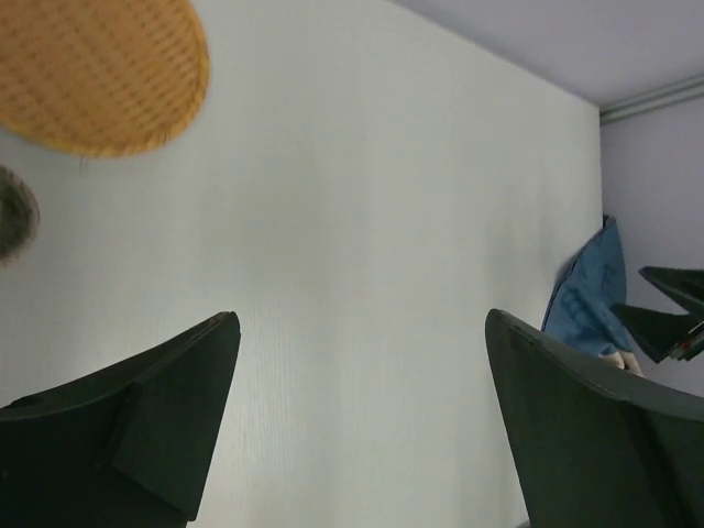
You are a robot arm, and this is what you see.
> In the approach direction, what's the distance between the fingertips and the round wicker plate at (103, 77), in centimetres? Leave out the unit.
24.9
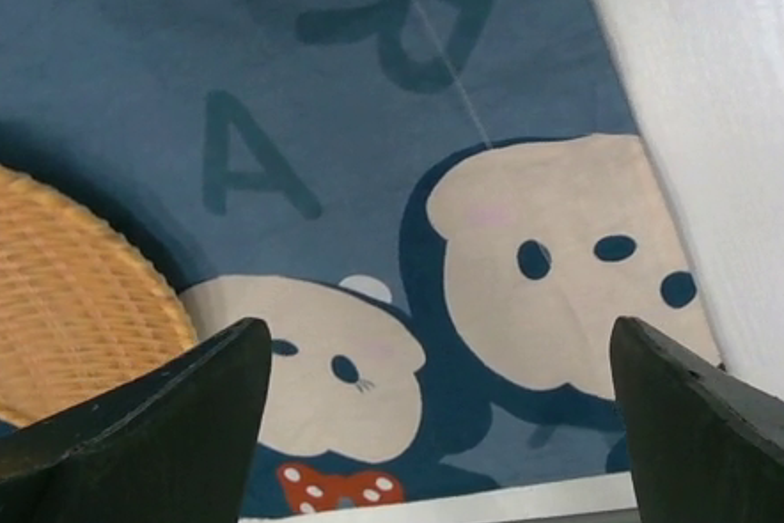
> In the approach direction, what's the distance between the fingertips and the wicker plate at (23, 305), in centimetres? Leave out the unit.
11.1
